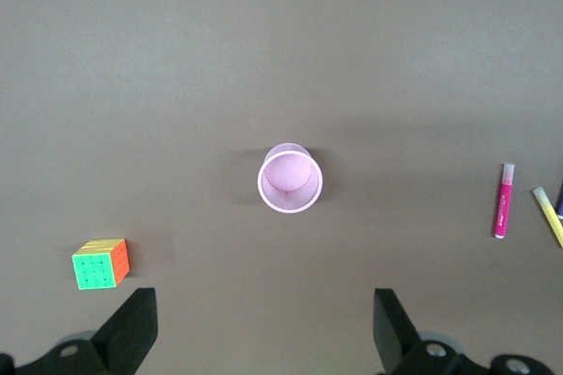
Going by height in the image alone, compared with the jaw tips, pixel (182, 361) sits lower.
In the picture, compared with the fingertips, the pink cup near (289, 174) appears higher.
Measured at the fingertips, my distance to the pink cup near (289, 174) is 0.437 metres.
